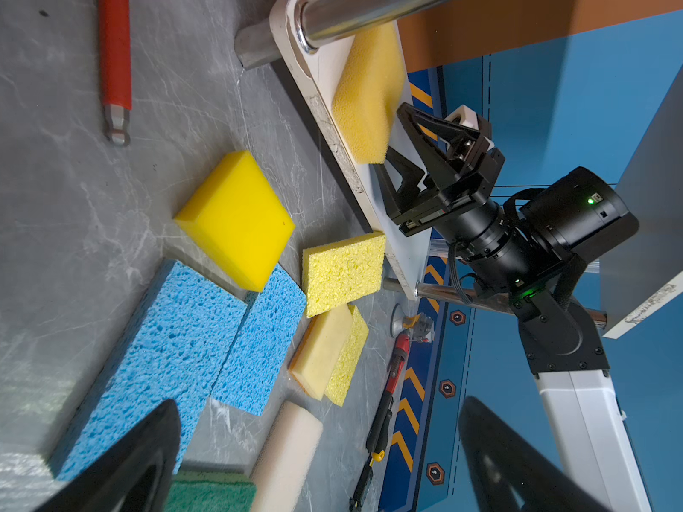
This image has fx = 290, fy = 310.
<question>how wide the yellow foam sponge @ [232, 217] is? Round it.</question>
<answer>About 8 centimeters, judging by the image.</answer>
